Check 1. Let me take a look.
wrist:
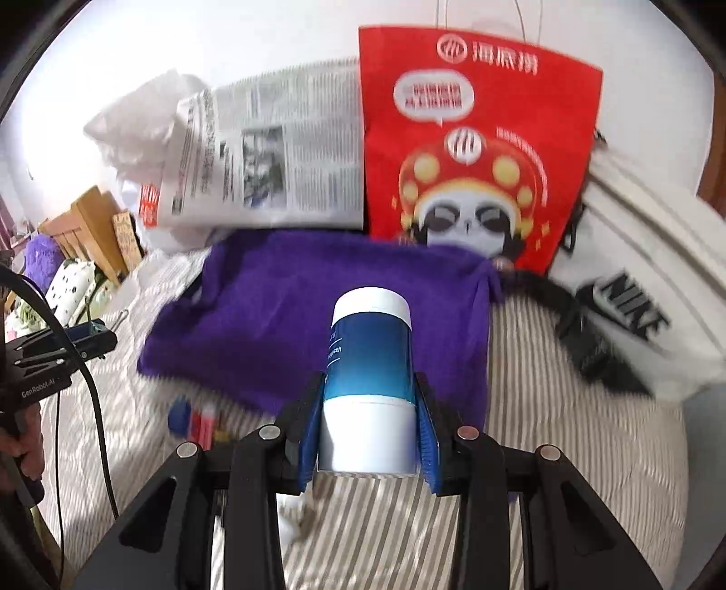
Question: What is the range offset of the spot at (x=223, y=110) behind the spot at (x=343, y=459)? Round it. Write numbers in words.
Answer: Sixteen centimetres.

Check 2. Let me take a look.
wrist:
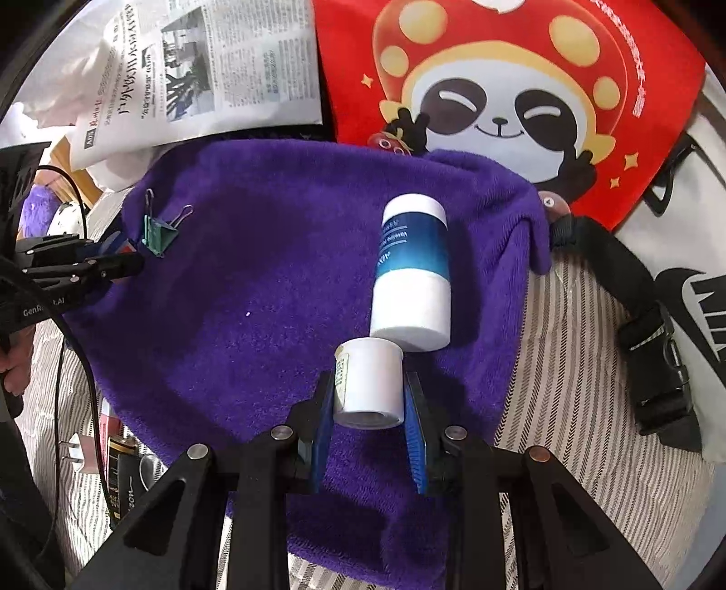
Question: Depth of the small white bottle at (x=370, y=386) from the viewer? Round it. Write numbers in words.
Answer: Ten centimetres.

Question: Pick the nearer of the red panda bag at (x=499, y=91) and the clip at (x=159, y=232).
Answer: The red panda bag.

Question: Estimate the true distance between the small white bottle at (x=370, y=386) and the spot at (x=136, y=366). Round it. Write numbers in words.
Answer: Sixteen centimetres.

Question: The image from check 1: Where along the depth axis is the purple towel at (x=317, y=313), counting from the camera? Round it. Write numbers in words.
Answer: Twenty-eight centimetres.

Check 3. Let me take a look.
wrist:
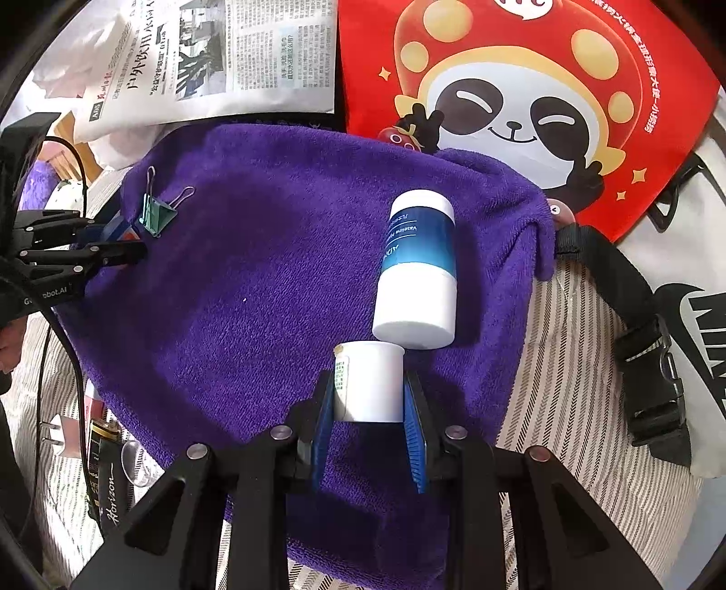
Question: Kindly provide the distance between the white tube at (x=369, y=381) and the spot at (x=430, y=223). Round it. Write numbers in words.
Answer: Seven centimetres.

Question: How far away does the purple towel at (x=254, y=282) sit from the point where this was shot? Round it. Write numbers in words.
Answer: Fifteen centimetres.

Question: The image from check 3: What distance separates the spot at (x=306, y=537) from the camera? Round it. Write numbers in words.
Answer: Nine centimetres.

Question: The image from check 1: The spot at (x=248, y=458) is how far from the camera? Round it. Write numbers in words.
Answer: Six centimetres.

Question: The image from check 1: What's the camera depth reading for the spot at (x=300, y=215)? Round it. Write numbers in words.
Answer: Thirty-one centimetres.

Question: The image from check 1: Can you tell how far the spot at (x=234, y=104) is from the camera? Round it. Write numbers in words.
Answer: Twenty-four centimetres.

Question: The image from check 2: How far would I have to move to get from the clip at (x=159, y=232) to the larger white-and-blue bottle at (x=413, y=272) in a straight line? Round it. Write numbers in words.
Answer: Twenty centimetres.

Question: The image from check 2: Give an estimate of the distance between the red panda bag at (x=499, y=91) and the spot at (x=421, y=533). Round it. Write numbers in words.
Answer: Twenty-two centimetres.

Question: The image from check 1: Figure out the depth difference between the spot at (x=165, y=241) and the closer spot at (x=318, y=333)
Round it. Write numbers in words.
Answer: Eight centimetres.

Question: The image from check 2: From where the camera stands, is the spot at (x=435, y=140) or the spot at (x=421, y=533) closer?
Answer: The spot at (x=421, y=533).

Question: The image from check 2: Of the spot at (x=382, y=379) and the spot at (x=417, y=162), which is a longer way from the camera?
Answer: The spot at (x=417, y=162).

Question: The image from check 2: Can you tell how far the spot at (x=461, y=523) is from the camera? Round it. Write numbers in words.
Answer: Four centimetres.

